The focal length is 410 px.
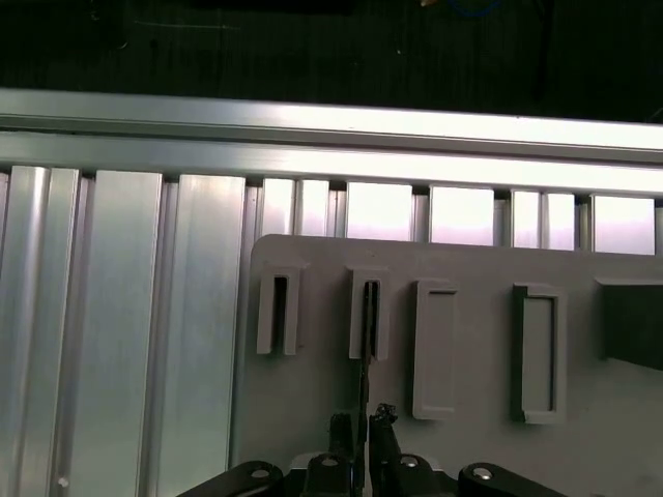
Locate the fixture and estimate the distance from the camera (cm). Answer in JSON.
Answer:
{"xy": [466, 269], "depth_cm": 18.7}

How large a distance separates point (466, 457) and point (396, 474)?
9.1 cm

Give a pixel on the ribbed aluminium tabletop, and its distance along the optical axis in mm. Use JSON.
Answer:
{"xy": [105, 312], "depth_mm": 187}

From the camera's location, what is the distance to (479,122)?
19.8 centimetres

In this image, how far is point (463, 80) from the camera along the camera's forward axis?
3.439ft

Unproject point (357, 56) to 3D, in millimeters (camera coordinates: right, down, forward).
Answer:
(72, -508, 1049)

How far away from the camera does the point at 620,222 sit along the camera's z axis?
19.7 centimetres

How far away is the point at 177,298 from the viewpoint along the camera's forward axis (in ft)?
0.619

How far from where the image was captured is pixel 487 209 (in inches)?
7.72

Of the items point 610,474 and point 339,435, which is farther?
point 610,474

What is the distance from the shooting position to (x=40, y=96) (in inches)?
7.58

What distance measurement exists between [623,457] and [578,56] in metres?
1.182

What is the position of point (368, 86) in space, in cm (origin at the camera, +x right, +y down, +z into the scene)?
(9.7, -42.6, 104.0)

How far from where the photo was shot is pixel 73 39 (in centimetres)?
101.5

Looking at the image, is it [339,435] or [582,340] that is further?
[582,340]

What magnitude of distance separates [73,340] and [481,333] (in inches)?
7.36

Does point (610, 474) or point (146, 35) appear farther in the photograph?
point (146, 35)

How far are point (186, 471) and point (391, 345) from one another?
0.108 metres

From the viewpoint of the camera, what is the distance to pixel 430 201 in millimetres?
197
